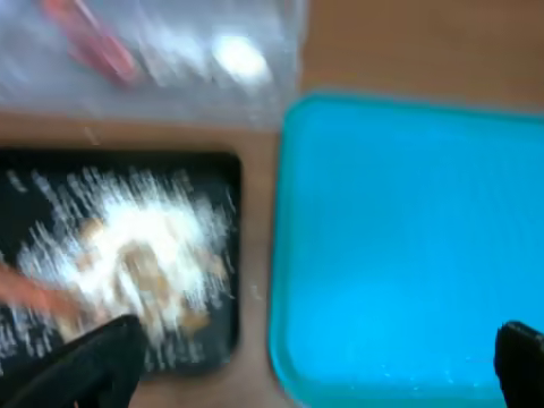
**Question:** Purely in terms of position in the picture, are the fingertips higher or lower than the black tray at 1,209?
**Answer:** lower

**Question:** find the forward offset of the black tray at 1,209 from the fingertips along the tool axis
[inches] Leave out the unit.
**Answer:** 7.9

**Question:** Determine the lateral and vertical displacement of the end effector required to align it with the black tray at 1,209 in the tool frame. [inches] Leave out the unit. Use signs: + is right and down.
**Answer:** -10.6, 2.6

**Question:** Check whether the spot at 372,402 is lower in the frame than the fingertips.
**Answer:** yes

